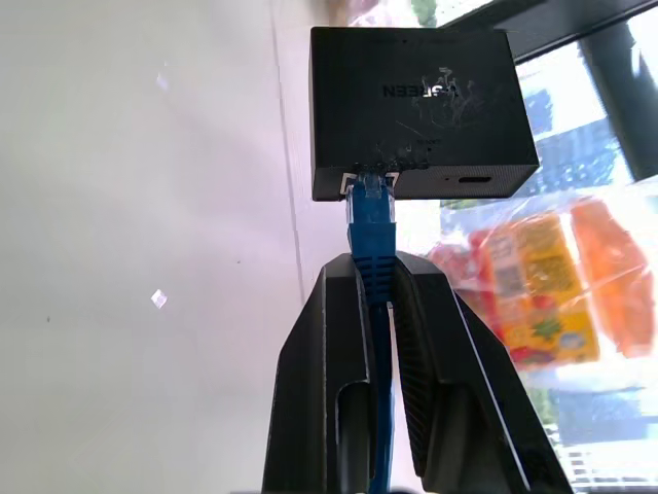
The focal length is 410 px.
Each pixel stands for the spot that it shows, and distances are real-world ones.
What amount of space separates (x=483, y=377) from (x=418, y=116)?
6.4cm

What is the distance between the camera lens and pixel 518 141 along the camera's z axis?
0.097 meters

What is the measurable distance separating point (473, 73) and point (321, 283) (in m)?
0.067

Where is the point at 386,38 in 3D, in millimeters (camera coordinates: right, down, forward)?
(16, -55, 106)

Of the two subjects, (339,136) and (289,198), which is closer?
(339,136)

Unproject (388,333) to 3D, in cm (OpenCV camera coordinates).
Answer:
(1.4, 2.0, 9.1)

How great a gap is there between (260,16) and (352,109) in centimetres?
28.3

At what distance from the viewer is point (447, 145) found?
9.7 cm

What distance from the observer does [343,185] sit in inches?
4.09

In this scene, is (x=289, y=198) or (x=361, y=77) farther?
(x=289, y=198)

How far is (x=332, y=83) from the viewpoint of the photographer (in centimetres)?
10.1

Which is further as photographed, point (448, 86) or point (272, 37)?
point (272, 37)

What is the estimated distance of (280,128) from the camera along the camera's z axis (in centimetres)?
29.8

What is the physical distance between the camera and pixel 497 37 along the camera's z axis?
107mm

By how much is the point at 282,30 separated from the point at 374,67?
305 millimetres

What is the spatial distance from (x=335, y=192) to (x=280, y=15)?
331mm

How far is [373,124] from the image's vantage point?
9.9 cm

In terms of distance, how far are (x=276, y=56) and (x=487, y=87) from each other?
10.71 inches

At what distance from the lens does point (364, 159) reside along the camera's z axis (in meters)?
0.096

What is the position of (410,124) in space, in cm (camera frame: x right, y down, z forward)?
(2.1, -3.0, 9.9)

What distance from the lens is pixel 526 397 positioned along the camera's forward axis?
61 millimetres
